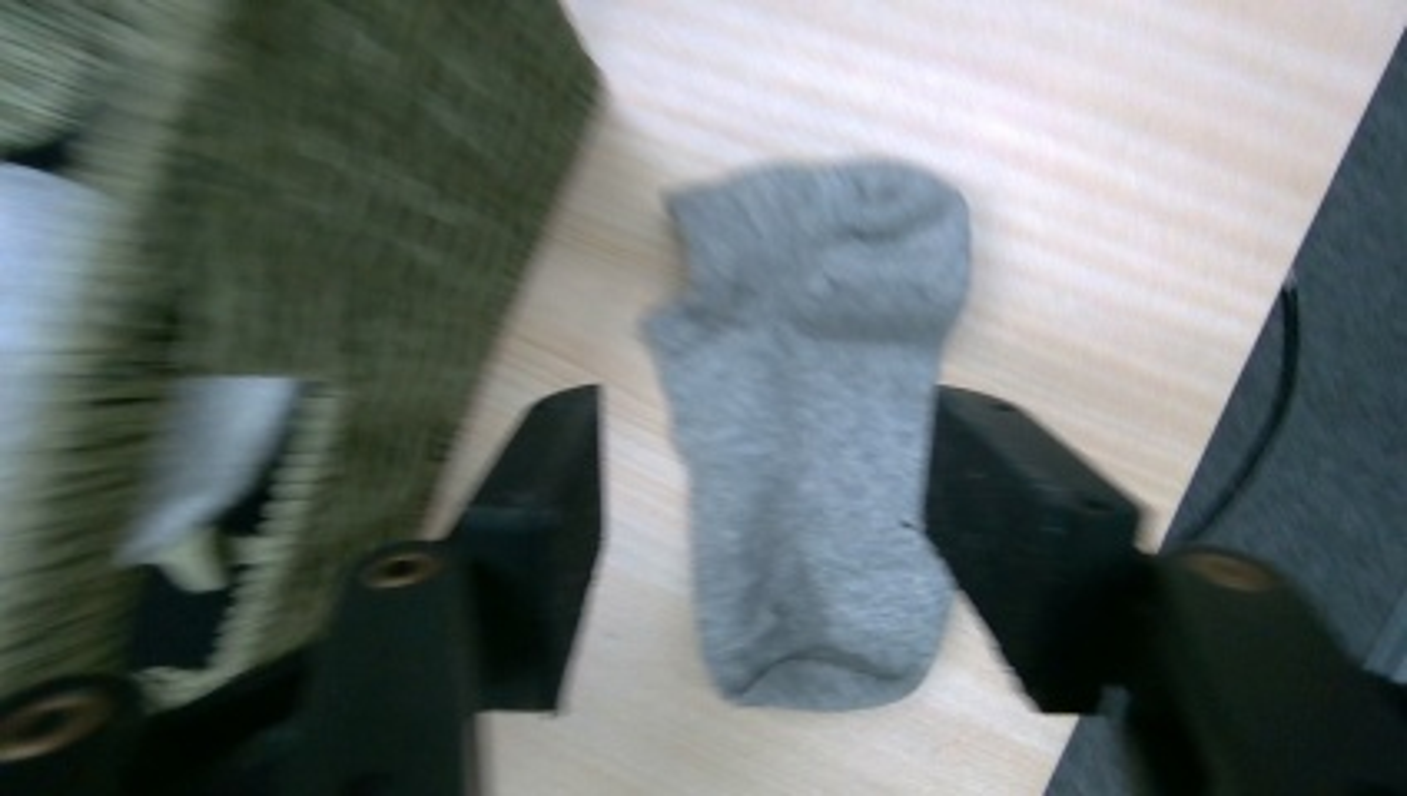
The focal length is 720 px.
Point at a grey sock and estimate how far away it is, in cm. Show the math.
Location: (814, 432)
Endpoints: (788, 706), (812, 163)
Apparent size = √((812 − 788)² + (706 − 163)²) = 544 px
Actual size ≈ 14.2 cm
Depth = focal length × actual size / apparent size = 720 × 14.2 / 544 = 18.8 cm
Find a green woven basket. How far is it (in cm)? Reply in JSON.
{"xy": [333, 200], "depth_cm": 11.1}
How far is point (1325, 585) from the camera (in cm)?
78.3
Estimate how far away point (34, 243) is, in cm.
15.4
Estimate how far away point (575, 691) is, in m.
0.20
